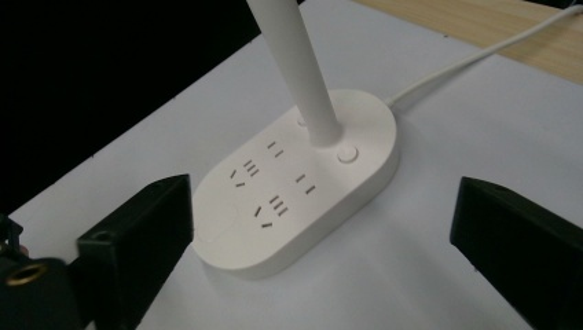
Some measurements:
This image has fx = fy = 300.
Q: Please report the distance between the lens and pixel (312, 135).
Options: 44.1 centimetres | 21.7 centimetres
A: 21.7 centimetres
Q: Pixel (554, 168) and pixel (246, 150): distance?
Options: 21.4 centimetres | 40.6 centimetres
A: 21.4 centimetres
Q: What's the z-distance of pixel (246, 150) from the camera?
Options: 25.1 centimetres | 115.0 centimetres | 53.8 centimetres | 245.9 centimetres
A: 25.1 centimetres
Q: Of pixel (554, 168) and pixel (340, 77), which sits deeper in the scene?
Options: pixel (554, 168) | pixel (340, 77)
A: pixel (340, 77)
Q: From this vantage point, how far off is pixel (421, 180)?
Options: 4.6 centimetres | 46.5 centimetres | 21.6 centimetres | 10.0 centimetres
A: 21.6 centimetres
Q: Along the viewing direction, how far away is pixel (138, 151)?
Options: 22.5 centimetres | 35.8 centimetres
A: 35.8 centimetres
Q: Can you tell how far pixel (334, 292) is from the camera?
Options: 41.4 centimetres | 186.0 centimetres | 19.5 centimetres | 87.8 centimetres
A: 19.5 centimetres
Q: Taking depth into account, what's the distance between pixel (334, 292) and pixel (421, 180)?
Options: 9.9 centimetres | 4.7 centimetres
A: 9.9 centimetres
